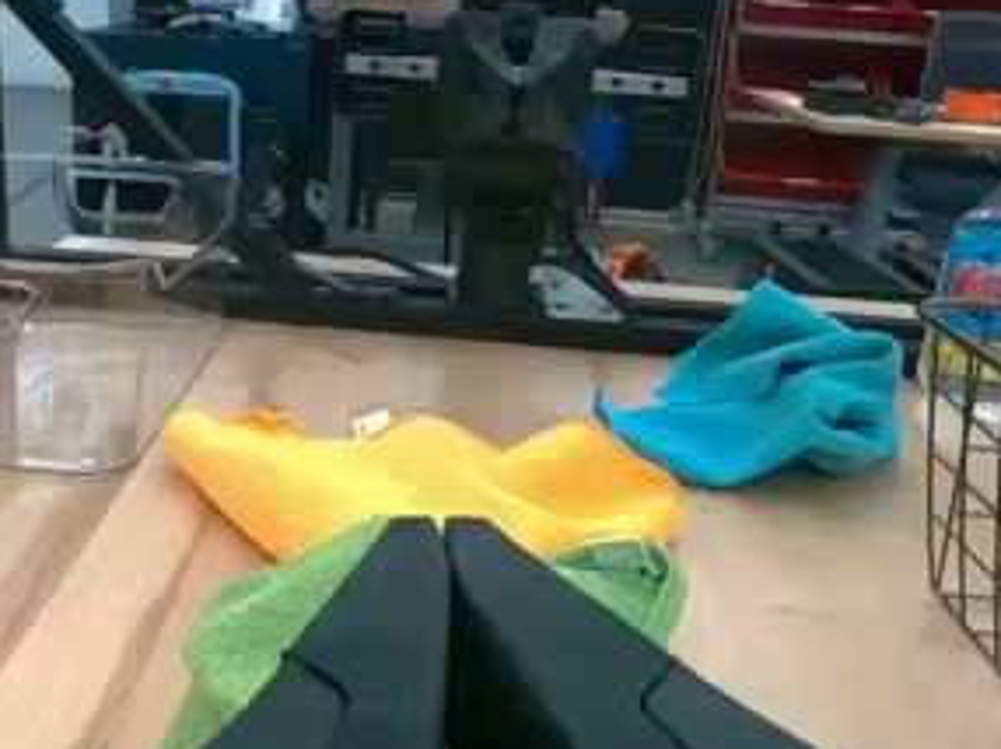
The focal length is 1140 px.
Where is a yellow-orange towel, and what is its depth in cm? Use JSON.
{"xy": [491, 484], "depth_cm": 44.8}
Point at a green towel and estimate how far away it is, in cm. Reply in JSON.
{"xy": [257, 617], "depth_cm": 31.3}
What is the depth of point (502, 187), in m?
0.73
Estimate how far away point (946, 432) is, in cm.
64.9
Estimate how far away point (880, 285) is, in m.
2.14
